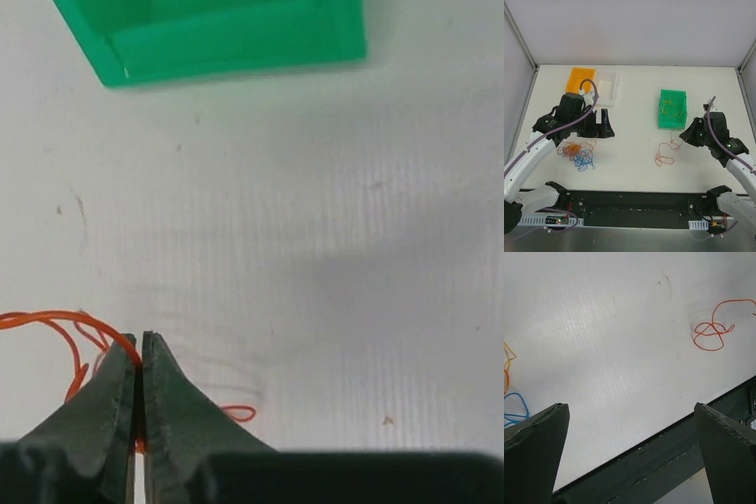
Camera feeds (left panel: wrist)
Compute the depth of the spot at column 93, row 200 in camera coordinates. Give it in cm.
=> 30.0 cm
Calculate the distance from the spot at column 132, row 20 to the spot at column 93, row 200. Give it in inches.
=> 3.9 in
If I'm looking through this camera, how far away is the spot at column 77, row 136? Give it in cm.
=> 30.0 cm
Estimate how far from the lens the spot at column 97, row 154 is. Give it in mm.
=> 296 mm
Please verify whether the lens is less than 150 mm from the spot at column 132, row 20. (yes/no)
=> no
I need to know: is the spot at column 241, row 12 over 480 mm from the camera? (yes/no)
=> no
